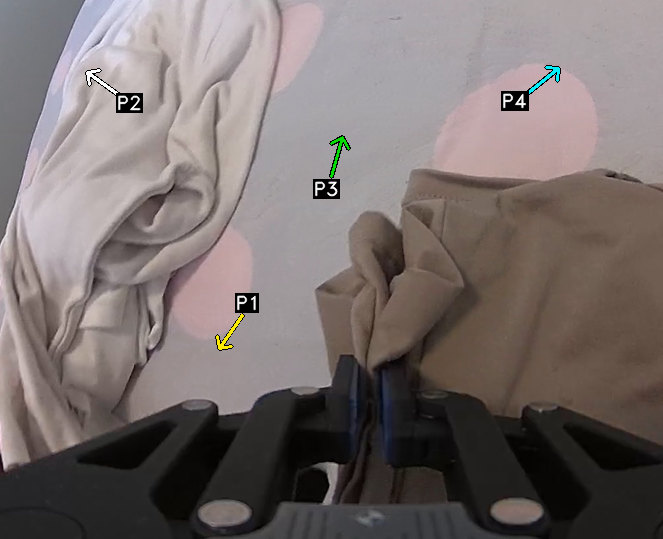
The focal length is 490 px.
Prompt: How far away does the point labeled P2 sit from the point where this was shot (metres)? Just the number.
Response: 0.367

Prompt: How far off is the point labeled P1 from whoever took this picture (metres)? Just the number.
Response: 0.287

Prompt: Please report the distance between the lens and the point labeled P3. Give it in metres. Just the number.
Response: 0.253

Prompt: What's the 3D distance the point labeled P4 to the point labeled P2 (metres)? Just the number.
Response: 0.367

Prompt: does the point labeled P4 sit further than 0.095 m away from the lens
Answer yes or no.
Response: yes

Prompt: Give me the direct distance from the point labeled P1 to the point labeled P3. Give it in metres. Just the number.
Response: 0.140

